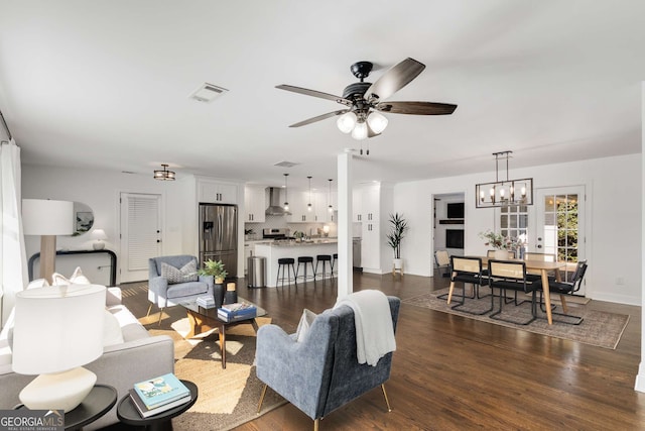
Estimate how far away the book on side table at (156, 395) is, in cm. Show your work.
Edge pixels: (133, 403), (185, 385)
Actual size ≈ 26.4 cm
Size in pixels = √((185 - 133)² + (403 - 385)²) = 55 px
Focal length ≈ 320 px
Depth = focal length × actual size / size in pixels = 320 × 26.4 / 55 = 153.6 cm
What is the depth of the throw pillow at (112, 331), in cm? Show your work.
Edge pixels: (106, 309), (114, 345)
Actual size ≈ 27.1 cm
Size in pixels = √((114 - 106)² + (345 - 309)²) = 37 px
Depth = focal length × actual size / size in pixels = 320 × 27.1 / 37 = 234.4 cm
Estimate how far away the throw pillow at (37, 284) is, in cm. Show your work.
Edge pixels: (26, 288), (49, 285)
Actual size ≈ 24.0 cm
Size in pixels = √((49 - 26)² + (288 - 285)²) = 23 px
Depth = focal length × actual size / size in pixels = 320 × 24.0 / 23 = 333.9 cm
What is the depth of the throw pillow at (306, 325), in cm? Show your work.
Edge pixels: (311, 310), (295, 339)
Actual size ≈ 23.1 cm
Size in pixels = √((311 - 295)² + (339 - 310)²) = 33 px
Depth = focal length × actual size / size in pixels = 320 × 23.1 / 33 = 224.0 cm
